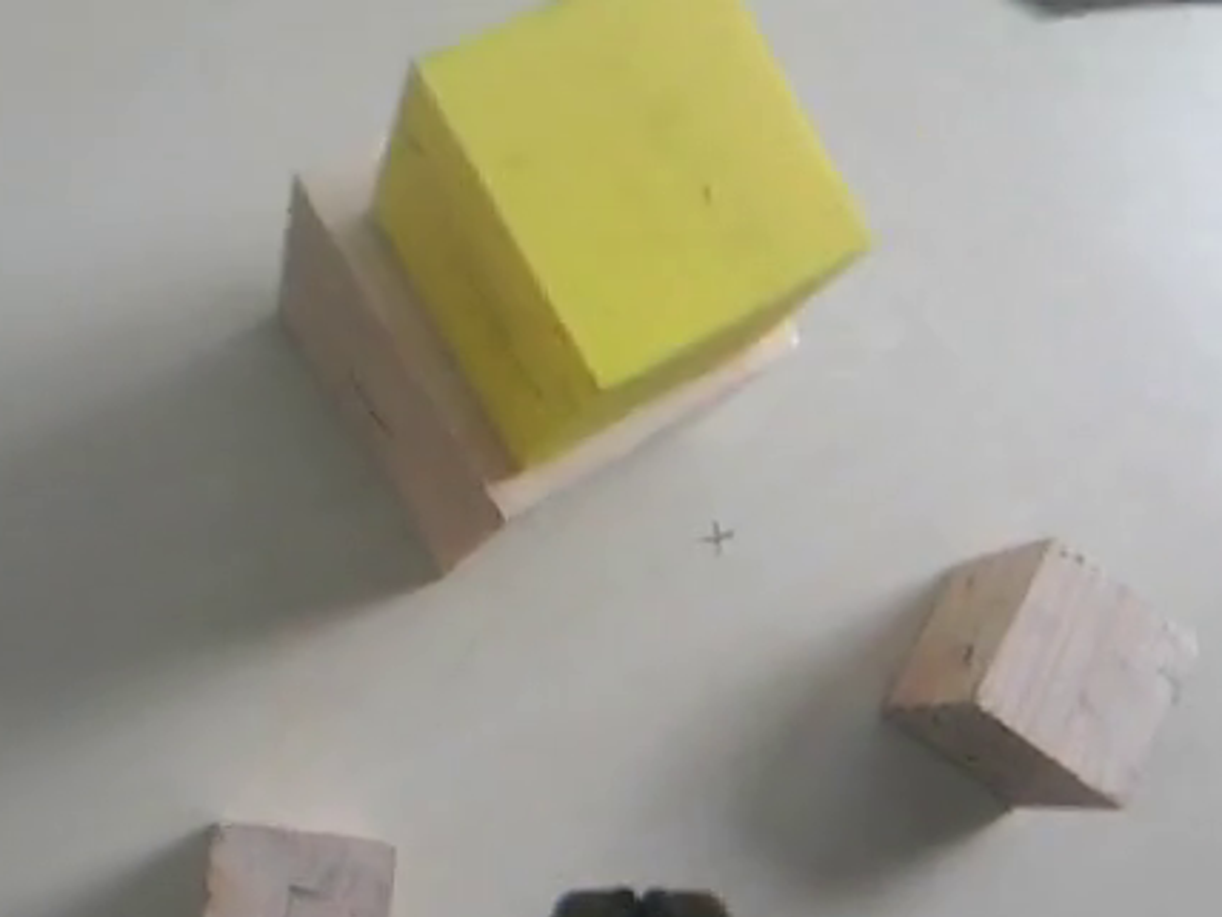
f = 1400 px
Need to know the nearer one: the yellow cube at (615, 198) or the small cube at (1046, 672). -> yellow cube
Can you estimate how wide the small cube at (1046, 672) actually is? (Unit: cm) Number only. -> 6
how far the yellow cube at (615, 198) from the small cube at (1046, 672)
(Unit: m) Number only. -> 0.18
